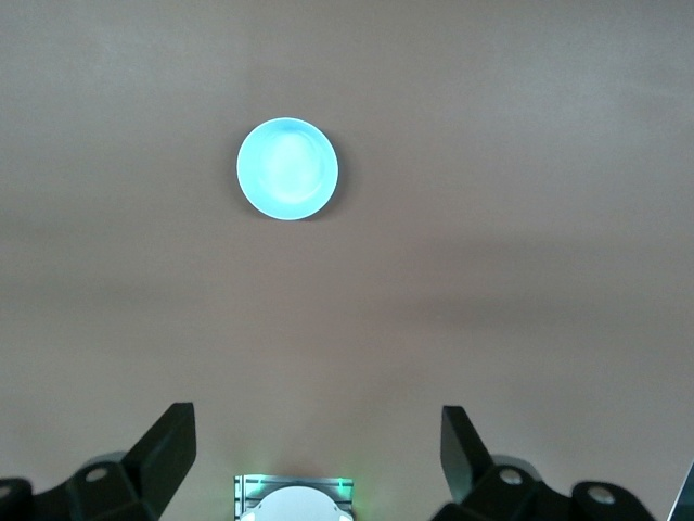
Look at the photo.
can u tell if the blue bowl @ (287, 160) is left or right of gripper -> Aligning the TCP with the blue bowl requires a shift to the left.
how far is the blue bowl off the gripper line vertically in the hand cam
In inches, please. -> In the gripper frame, the vertical correction needed to align with the blue bowl is 5.7 inches up.
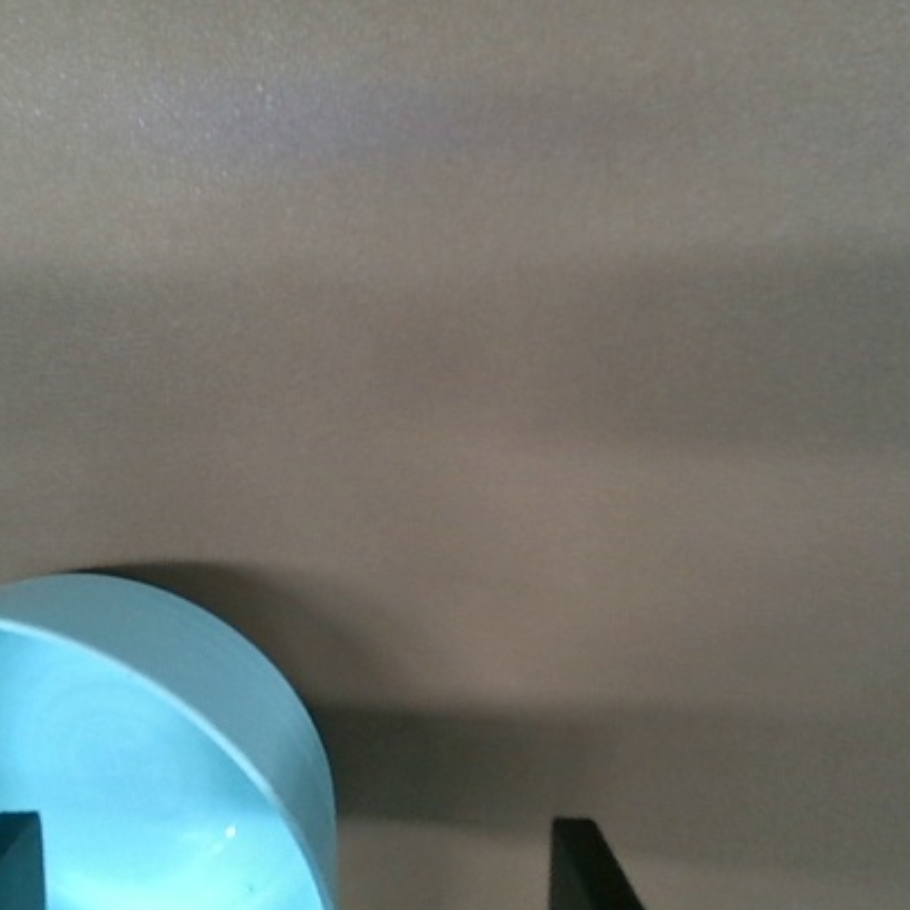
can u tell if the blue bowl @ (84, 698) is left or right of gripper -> Aligning the TCP with the blue bowl requires a shift to the left.
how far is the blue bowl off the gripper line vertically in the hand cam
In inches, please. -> In the gripper frame, the vertical correction needed to align with the blue bowl is 0.7 inches up.
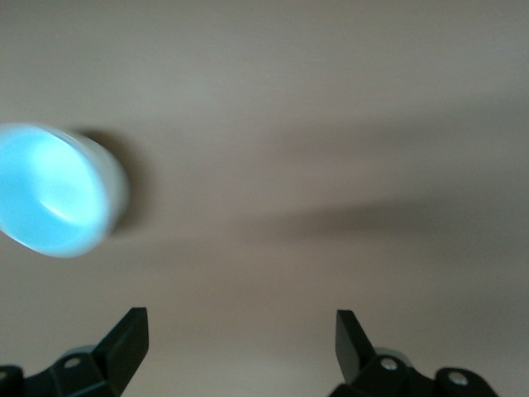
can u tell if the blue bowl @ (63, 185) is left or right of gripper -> Aligning the TCP with the blue bowl requires a shift to the left.
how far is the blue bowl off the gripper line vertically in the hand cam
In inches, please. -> In the gripper frame, the vertical correction needed to align with the blue bowl is 2.2 inches up.
